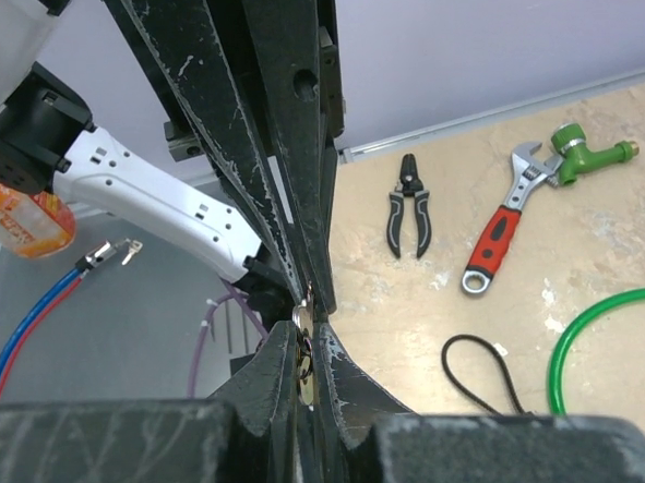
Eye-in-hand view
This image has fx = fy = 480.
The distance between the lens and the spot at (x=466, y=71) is 720 mm.
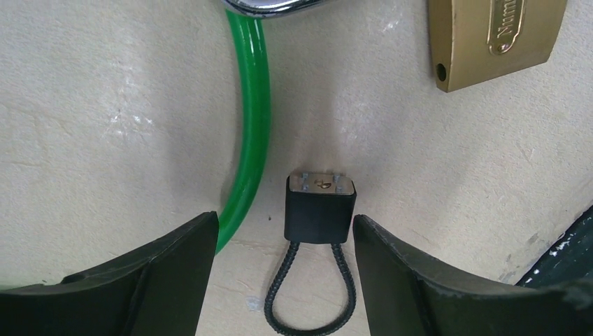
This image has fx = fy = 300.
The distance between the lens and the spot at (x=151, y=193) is 151 mm.
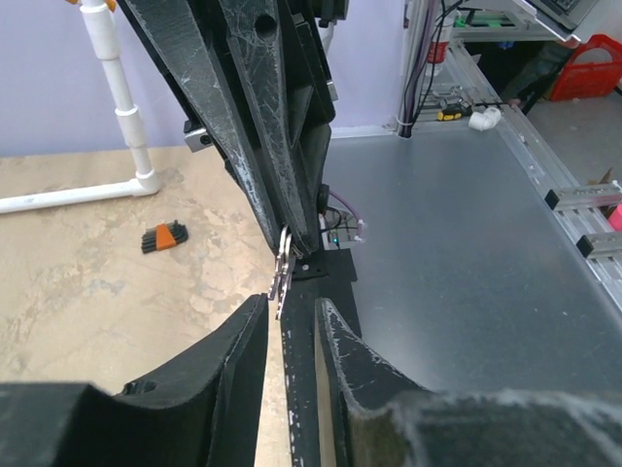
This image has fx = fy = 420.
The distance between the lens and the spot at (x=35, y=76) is 757 mm.
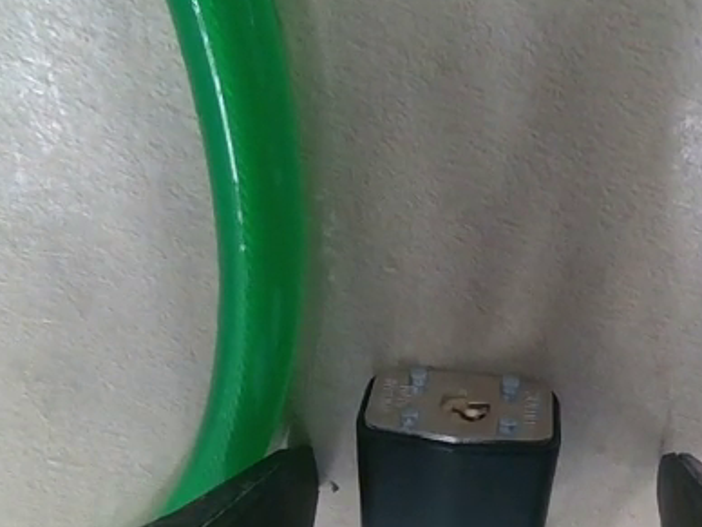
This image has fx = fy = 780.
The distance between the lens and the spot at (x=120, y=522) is 164 mm.
